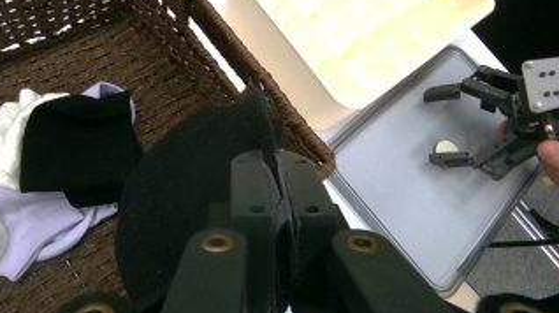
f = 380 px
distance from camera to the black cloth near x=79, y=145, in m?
0.291 meters
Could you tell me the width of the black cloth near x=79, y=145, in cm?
8.4 centimeters
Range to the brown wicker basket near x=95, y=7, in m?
0.371 meters
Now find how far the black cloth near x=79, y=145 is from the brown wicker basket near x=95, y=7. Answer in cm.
15.9 centimeters
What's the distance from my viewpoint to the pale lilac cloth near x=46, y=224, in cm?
30.1 centimeters
